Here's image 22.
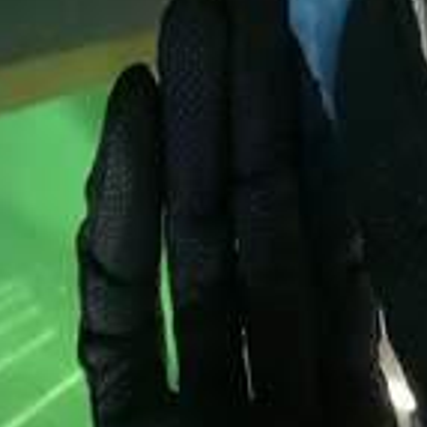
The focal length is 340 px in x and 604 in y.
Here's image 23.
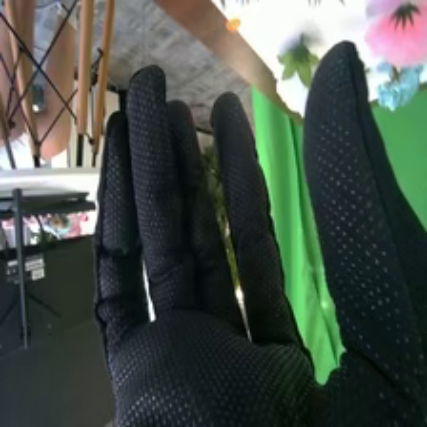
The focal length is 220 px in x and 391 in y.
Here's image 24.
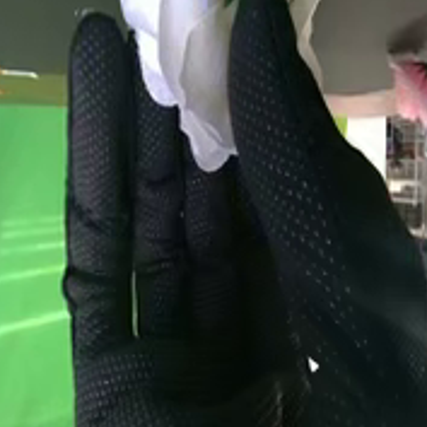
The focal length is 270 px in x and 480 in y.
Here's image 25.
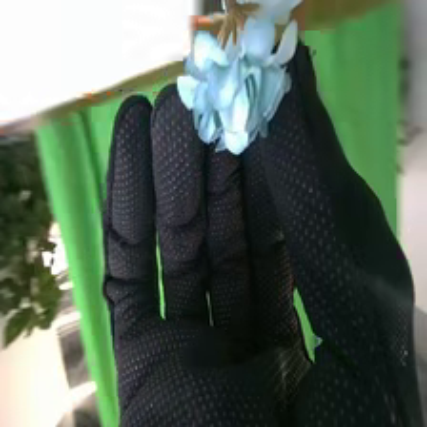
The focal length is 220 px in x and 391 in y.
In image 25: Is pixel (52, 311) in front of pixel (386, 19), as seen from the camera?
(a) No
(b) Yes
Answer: a
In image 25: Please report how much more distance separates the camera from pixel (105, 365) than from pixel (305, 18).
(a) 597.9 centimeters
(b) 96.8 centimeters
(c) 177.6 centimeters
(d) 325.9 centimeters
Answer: b
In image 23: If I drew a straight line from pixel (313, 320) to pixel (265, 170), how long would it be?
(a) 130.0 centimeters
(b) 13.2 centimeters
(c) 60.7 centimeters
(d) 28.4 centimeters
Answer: c
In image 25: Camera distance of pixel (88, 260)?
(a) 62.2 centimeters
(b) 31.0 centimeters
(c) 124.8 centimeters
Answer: c
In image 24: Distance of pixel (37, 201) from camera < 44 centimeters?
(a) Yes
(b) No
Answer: b
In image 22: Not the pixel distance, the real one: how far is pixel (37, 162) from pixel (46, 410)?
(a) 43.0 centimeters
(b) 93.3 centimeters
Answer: a
